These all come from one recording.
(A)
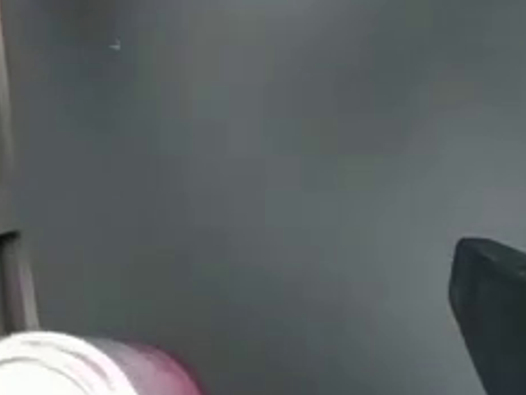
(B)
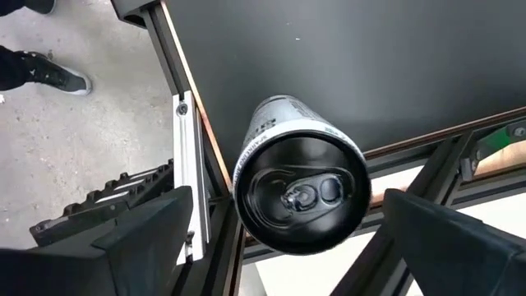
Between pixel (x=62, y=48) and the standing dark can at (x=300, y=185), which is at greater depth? The farther one is pixel (x=62, y=48).
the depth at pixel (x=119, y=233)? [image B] Somewhere near 6.5 centimeters.
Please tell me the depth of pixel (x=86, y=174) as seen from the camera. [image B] About 118.1 centimeters.
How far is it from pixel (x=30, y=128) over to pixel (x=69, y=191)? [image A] About 3.9 centimeters apart.
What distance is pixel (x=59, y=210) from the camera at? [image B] Maybe 122.9 centimeters.
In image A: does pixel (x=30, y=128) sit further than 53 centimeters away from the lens no
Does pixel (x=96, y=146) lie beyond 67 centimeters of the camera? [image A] no
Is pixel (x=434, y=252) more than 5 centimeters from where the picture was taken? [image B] yes
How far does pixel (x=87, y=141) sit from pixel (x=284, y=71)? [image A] It comes to 9.6 centimeters.
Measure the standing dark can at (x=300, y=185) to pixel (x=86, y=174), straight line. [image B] Straight line: 134.5 centimeters.
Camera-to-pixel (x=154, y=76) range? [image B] About 106.9 centimeters.
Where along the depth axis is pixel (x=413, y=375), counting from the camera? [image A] Approximately 30.1 centimeters.
